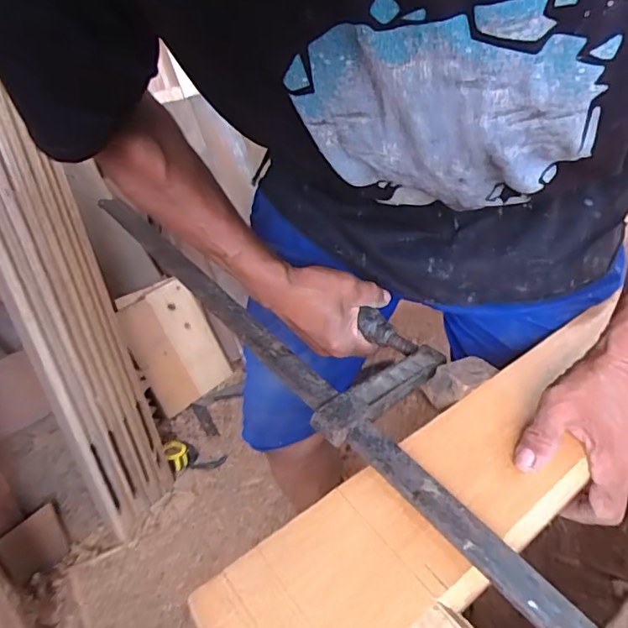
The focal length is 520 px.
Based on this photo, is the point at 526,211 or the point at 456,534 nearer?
the point at 456,534

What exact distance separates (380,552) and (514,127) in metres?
0.266

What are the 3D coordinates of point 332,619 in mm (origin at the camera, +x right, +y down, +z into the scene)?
(11, 177, 303)

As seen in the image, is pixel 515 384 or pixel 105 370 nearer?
pixel 515 384

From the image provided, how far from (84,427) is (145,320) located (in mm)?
350

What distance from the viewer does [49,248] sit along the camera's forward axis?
2.641 ft

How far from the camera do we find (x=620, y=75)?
0.241m

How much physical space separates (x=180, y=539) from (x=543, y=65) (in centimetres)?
97.6

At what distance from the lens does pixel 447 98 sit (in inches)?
10.20

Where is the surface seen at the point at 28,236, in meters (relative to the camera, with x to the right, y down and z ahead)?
(-0.423, -0.115, 0.773)

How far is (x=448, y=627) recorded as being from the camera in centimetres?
30.5

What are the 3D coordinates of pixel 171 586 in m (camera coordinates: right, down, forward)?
(-0.247, 0.472, 0.903)

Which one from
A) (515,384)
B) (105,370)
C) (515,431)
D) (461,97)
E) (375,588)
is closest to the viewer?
(461,97)

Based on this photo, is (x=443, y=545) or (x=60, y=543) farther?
(x=60, y=543)

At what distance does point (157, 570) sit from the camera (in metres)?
0.926

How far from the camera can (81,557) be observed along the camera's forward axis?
0.966 meters

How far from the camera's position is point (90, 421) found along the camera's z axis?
89.3 centimetres

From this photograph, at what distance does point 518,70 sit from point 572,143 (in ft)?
0.228

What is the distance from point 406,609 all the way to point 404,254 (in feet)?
1.015

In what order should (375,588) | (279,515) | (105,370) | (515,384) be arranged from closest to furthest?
(375,588)
(515,384)
(105,370)
(279,515)

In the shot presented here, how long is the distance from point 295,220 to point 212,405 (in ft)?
2.674

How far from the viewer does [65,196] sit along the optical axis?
828 mm

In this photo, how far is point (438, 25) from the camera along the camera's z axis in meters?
0.225
